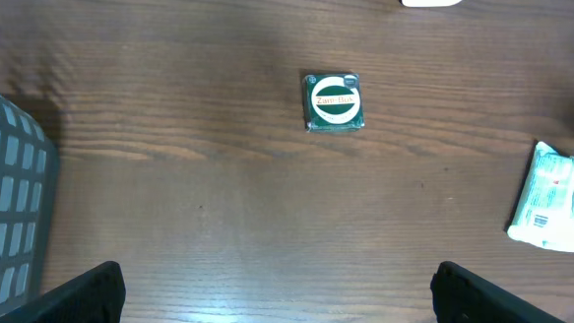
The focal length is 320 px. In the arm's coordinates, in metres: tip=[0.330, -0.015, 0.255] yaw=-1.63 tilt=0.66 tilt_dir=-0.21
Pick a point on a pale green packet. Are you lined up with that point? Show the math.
Pale green packet: pixel (546, 218)
Spot straight below the gripper: (247, 244)
Gap right in the image ≈ 0.343 m
Gap up in the image ≈ 0.029 m
Image right, in the arm's axes = (cos(yaw), sin(yaw)) = (cos(-1.63), sin(-1.63)) = (-0.059, -0.998)
Image up, in the arm's axes = (-sin(yaw), cos(yaw)) = (0.998, -0.059)
Move = gap right × image right + gap up × image up = 0.343 × (-0.059, -0.998) + 0.029 × (0.998, -0.059) = (0.009, -0.344) m
New position = tip + move = (0.330, -0.015) + (0.009, -0.344) = (0.339, -0.359) m
Distance to move = √(0.009² + (-0.344)²) = 0.344 m
Lined up (within 0.02 m)? 0.344 ≥ 0.02, so no
